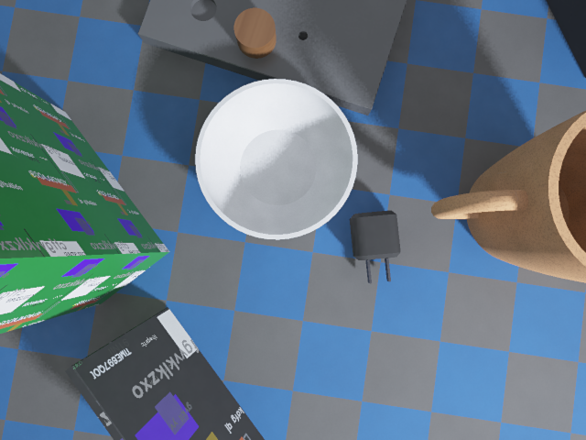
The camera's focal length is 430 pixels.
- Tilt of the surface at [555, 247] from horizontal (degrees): 90
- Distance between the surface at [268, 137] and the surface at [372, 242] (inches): 4.0
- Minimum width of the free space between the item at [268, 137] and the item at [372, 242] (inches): 0.6
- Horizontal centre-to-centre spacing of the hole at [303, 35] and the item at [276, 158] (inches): 3.5
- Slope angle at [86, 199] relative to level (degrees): 90
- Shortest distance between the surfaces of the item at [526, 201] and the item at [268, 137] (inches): 1.9
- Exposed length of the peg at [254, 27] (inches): 0.6
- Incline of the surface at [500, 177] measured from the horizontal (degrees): 86
